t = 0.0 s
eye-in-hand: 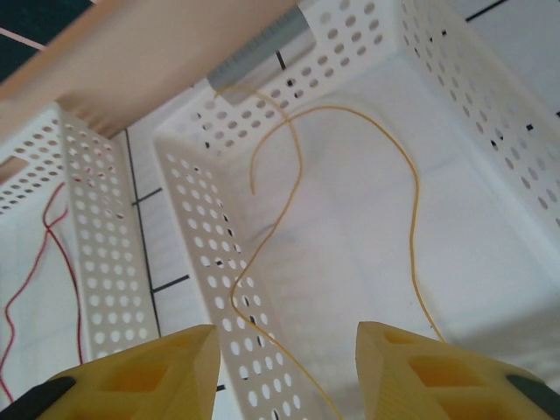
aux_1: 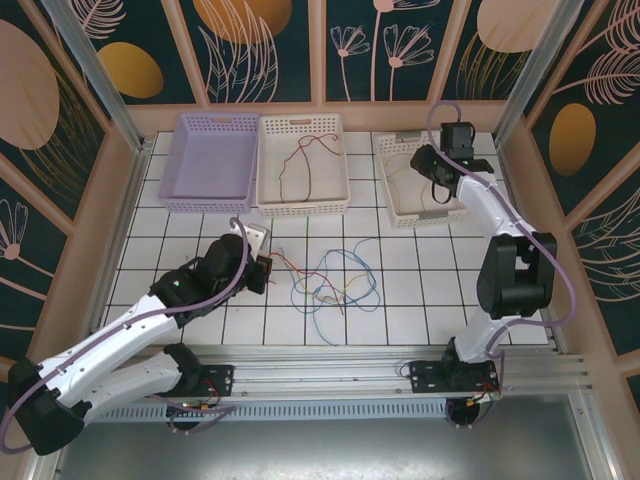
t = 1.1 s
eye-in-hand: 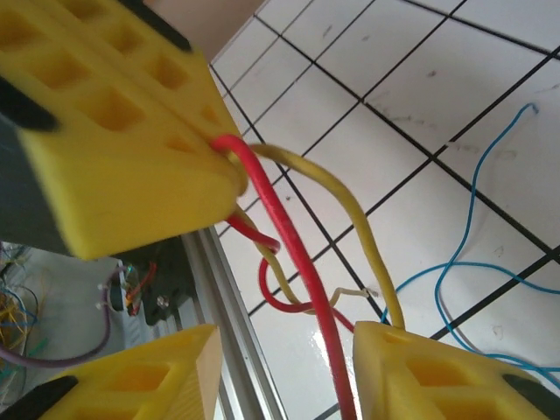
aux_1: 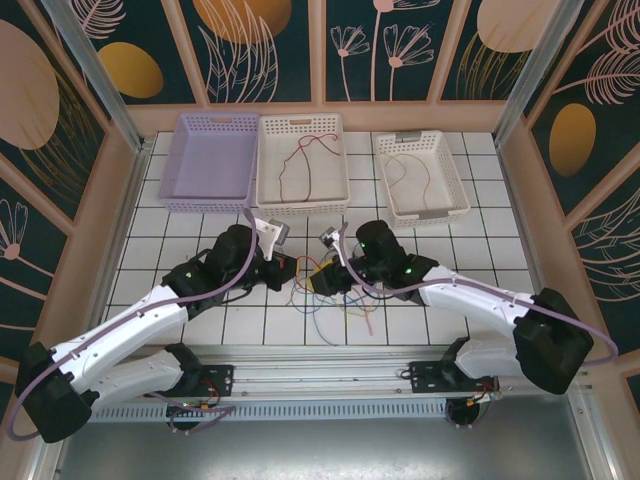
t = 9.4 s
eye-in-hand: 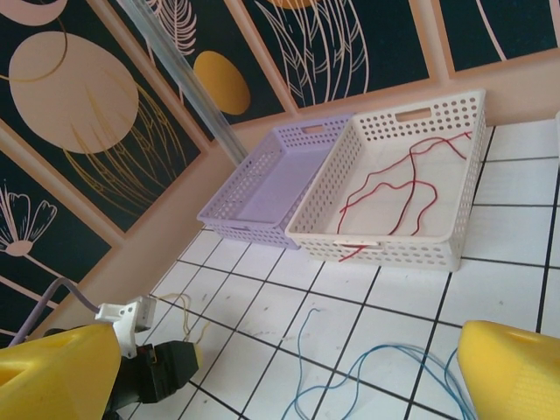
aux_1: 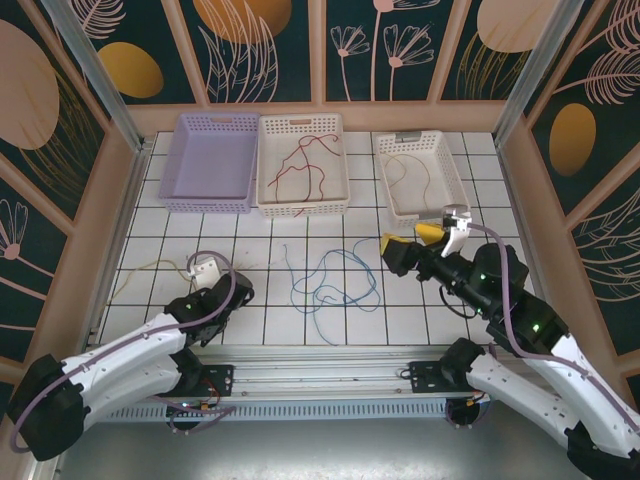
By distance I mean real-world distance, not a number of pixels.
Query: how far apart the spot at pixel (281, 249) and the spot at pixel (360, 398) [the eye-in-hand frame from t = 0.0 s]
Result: Measured in 3D, the distance from the spot at pixel (281, 249) to the spot at pixel (360, 398) is 12.2 centimetres.
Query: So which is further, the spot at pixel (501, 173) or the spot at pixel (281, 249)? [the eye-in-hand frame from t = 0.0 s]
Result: Out of the spot at pixel (501, 173) and the spot at pixel (281, 249), the one further from the camera is the spot at pixel (281, 249).
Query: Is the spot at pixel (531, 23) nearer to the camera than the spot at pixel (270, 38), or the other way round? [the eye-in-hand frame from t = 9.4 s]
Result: Between the spot at pixel (270, 38) and the spot at pixel (531, 23), the one more in the foreground is the spot at pixel (531, 23).
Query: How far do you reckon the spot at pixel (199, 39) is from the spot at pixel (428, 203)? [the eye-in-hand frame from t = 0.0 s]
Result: The vector from the spot at pixel (199, 39) to the spot at pixel (428, 203) has a length of 26.6 centimetres.
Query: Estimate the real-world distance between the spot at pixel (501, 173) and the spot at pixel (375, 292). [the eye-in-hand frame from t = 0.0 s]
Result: The distance from the spot at pixel (501, 173) to the spot at pixel (375, 292) is 11.5 centimetres.
